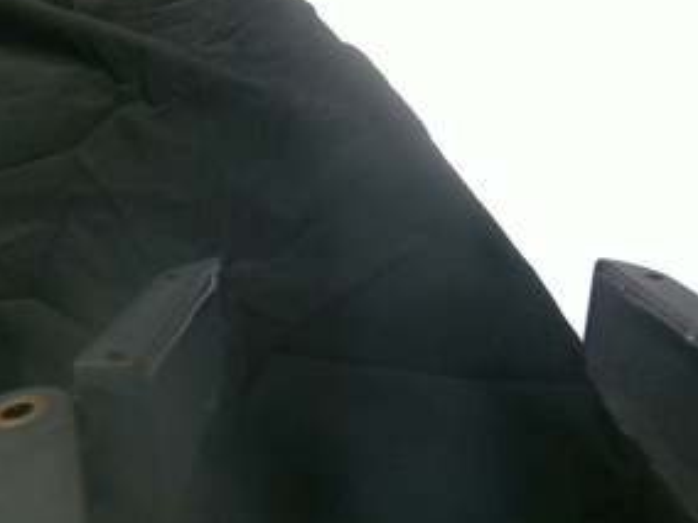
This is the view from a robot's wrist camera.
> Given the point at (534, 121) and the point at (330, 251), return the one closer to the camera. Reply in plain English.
Looking at the point at (534, 121) and the point at (330, 251), the camera sits closer to the point at (330, 251).
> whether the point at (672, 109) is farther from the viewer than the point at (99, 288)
Yes.
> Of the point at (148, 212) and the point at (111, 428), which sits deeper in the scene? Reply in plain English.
Between the point at (148, 212) and the point at (111, 428), the greater distance from the camera belongs to the point at (148, 212).
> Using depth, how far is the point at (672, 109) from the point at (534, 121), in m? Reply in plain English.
The segment joining the point at (672, 109) and the point at (534, 121) has a length of 0.051m.
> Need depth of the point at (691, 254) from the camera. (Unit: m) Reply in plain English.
The camera sees the point at (691, 254) at a depth of 0.160m.
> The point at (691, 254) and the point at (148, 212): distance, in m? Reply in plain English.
In the real scene, the point at (691, 254) and the point at (148, 212) are separated by 0.172m, point to point.
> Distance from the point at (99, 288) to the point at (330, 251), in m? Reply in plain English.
Measured in 3D, the distance from the point at (330, 251) to the point at (99, 288) is 0.072m.
